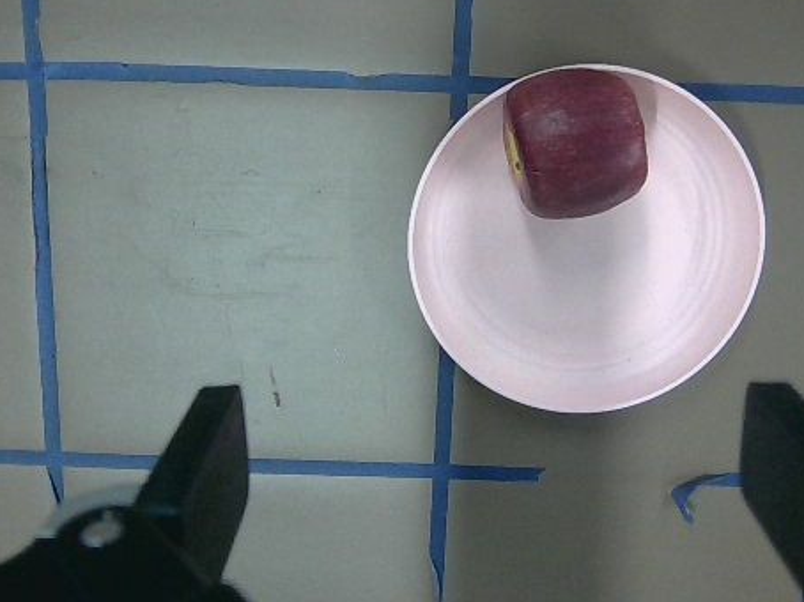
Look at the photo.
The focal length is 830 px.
- My fingers vs the plate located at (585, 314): how far apart, left to right?
- 2.8in right.
- With 7.4in more along my pointing direction, would I still be short of the plate? Answer yes or no.
- Yes.
- Shift needed to aim at the apple, excluding any forward motion?
- 2.0in right and 1.1in up.
- How much farther forward along the gripper's pointing direction is the apple than the fingertips?
- 9.8in.
